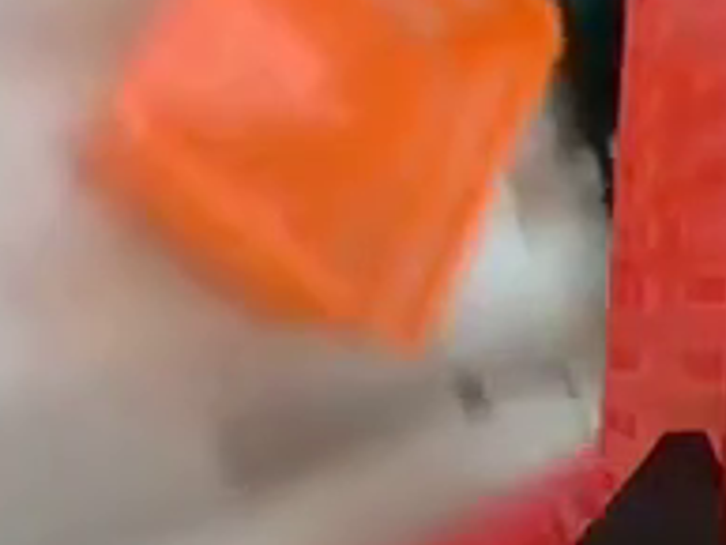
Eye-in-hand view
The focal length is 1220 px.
[request] Say the depth of the surface at (671, 186).
A. 11.7 cm B. 6.5 cm
[reply] A
[request] distance the surface at (261, 475) and the surface at (671, 186)
A. 28.9 cm B. 56.1 cm
[reply] A
[request] what is the distance from camera to the surface at (573, 287) minus the distance to the surface at (174, 516)
A. 20.8 cm B. 48.3 cm C. 31.7 cm D. 13.6 cm
[reply] D
[request] For the surface at (524, 178) and the surface at (227, 449), which is farther from the camera?
A. the surface at (524, 178) B. the surface at (227, 449)
[reply] A
